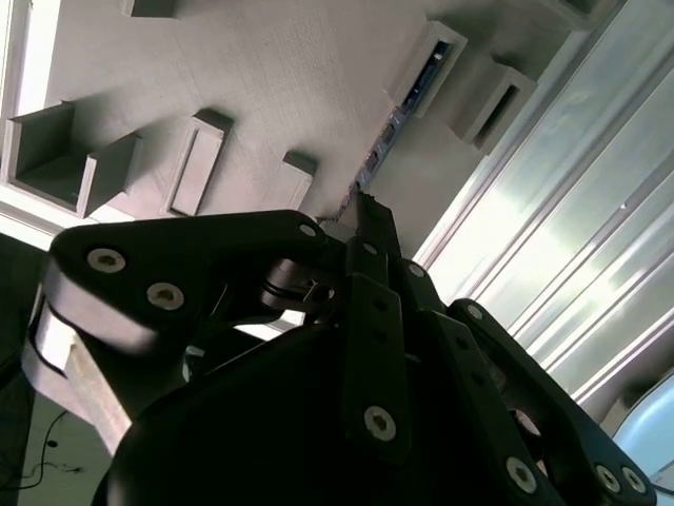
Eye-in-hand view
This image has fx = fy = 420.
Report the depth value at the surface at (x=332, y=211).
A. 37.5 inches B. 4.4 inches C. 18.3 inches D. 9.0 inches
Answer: D. 9.0 inches
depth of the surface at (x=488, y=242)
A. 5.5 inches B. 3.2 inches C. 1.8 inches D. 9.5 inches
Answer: D. 9.5 inches
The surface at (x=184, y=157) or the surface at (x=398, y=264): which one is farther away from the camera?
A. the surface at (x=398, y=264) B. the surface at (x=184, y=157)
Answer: B. the surface at (x=184, y=157)
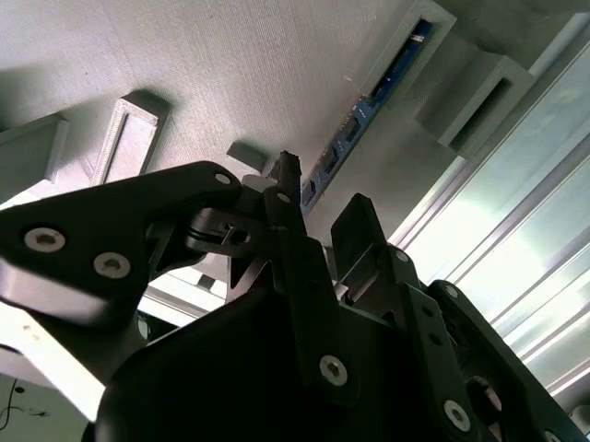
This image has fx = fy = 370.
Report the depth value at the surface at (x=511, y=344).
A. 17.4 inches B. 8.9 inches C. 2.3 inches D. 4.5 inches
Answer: B. 8.9 inches
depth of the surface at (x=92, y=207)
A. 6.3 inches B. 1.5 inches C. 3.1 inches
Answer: C. 3.1 inches
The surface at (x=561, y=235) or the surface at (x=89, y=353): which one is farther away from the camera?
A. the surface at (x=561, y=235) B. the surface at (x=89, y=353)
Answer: A. the surface at (x=561, y=235)
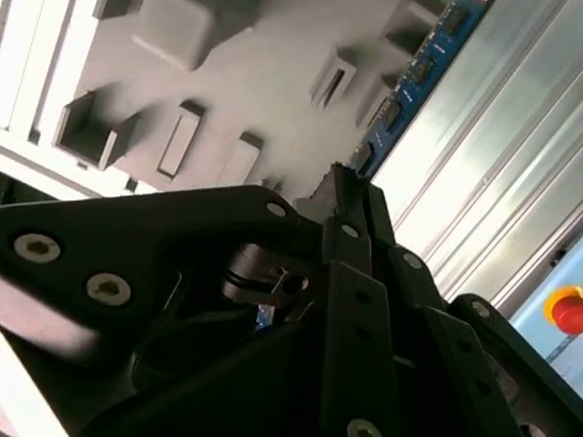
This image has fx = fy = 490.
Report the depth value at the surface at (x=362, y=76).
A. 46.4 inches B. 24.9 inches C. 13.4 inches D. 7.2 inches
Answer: C. 13.4 inches
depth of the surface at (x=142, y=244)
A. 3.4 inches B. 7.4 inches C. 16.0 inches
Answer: A. 3.4 inches
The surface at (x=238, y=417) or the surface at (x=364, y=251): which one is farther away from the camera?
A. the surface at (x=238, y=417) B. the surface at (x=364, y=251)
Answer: B. the surface at (x=364, y=251)
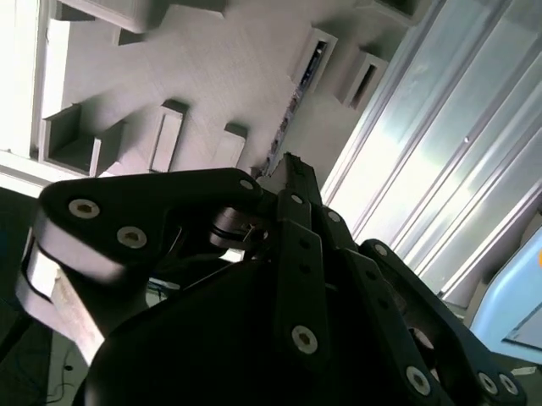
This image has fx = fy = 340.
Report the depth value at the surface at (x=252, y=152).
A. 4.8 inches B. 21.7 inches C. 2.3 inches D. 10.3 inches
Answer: D. 10.3 inches
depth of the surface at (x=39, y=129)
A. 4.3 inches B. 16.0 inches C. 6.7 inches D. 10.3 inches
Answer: D. 10.3 inches
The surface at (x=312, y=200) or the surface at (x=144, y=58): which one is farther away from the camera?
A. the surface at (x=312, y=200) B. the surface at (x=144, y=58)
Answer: B. the surface at (x=144, y=58)
